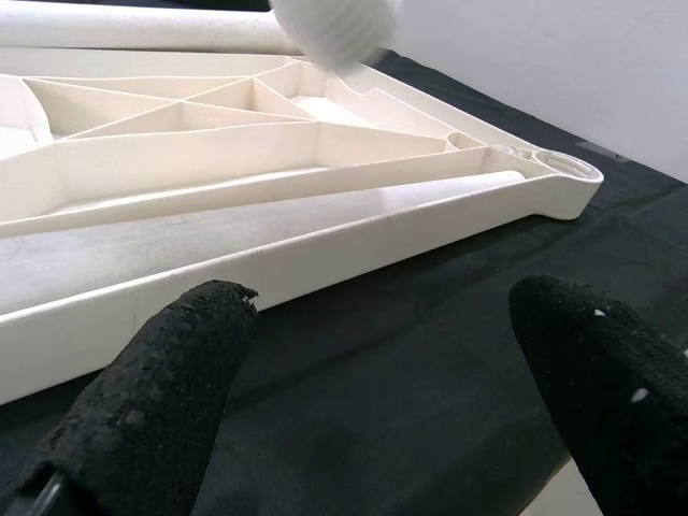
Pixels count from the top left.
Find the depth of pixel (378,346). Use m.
0.178 m.
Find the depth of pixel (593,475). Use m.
0.071 m.
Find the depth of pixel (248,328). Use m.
0.097 m.
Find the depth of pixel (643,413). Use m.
0.061 m.
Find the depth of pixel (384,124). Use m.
0.391 m.
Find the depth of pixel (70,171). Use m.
0.210 m.
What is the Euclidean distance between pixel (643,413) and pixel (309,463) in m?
0.099 m.
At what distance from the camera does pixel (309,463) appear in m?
0.134 m.
